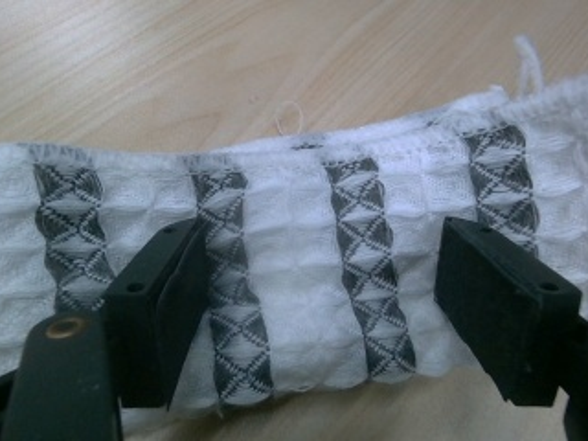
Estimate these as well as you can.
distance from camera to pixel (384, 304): 96 millimeters
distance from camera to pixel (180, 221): 90 millimeters
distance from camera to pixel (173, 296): 73 millimeters
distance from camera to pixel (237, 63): 158 millimeters
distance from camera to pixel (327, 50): 164 millimeters
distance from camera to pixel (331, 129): 147 millimeters
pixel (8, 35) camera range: 157 millimeters
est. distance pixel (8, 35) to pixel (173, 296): 154 millimeters
